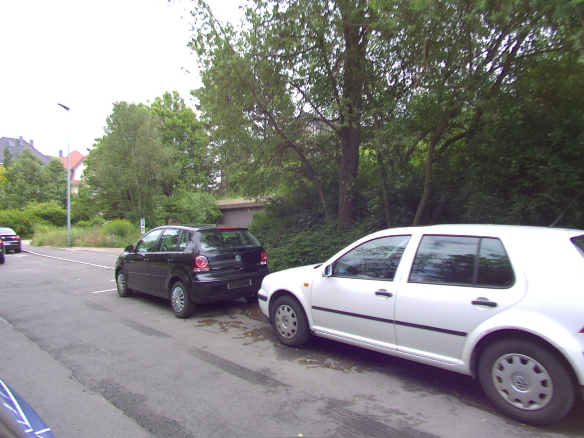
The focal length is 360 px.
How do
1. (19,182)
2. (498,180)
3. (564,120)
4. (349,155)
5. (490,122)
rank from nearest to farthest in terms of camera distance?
(564,120) < (490,122) < (498,180) < (349,155) < (19,182)

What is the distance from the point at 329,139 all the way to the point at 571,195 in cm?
647

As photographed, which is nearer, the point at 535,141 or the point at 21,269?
the point at 535,141

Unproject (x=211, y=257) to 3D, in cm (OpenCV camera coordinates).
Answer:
(-121, 58, 558)

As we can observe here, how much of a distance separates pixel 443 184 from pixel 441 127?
1354 millimetres

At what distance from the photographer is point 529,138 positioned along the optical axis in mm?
5717

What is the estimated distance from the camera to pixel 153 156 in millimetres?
24332

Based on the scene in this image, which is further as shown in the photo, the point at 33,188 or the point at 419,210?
the point at 33,188

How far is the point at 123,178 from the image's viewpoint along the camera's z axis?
934 inches

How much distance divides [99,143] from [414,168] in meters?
29.2

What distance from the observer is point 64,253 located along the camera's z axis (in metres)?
18.1

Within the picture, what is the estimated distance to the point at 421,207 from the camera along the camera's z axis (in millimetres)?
7427

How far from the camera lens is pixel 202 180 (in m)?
32.0

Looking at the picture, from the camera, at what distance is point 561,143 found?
548 centimetres

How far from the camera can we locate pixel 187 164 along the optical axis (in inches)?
1167

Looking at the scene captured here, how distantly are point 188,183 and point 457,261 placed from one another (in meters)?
25.7

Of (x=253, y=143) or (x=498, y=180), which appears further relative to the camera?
(x=253, y=143)

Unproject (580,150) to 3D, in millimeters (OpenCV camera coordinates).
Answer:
(4349, -1004, 5372)

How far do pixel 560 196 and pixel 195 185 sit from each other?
2780 centimetres

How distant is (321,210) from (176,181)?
23.2 m

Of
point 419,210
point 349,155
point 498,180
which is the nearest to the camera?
point 498,180

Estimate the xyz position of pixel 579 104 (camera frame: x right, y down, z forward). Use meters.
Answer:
(4.32, -1.67, 5.35)

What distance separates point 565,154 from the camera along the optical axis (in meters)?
5.28
